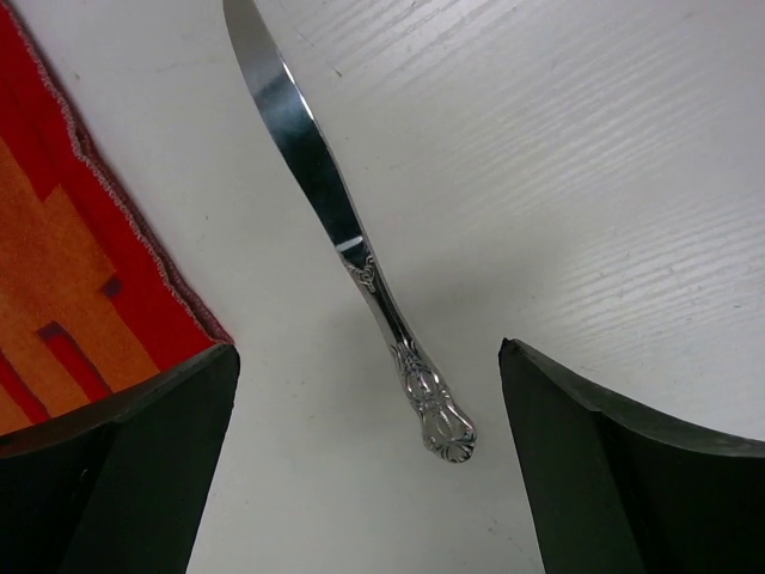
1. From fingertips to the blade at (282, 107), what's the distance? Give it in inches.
4.4 in
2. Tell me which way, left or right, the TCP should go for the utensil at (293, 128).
left
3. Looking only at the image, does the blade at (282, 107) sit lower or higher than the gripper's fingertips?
higher
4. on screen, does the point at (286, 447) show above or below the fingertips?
below
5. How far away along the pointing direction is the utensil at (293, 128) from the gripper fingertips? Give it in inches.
3.8 in
